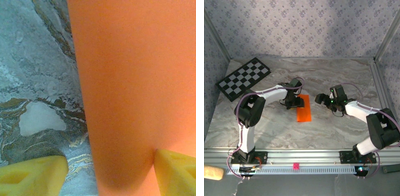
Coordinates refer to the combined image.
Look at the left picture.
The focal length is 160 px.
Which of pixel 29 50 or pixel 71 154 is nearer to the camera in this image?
pixel 29 50

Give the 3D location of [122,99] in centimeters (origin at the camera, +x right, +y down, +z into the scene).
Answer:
(1.2, 0.1, 7.9)

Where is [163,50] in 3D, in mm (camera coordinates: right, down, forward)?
(32, -23, 76)

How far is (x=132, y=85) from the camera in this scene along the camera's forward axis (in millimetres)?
78

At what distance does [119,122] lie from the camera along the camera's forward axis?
83 millimetres

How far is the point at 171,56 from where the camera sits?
7.8 cm

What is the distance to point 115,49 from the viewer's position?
7.0 centimetres

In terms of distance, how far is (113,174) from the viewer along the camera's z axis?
9.8 cm

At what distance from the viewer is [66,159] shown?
0.295 feet

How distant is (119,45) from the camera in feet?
0.229

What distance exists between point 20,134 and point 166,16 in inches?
3.44

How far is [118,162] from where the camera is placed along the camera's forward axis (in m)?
0.094

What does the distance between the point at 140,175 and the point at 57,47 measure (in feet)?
0.296

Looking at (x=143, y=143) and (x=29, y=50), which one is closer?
(x=29, y=50)

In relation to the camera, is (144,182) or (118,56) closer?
(118,56)

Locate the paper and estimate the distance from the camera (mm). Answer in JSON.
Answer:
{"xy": [146, 81], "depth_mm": 79}

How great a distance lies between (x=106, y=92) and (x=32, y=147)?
0.047m

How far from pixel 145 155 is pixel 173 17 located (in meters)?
0.075
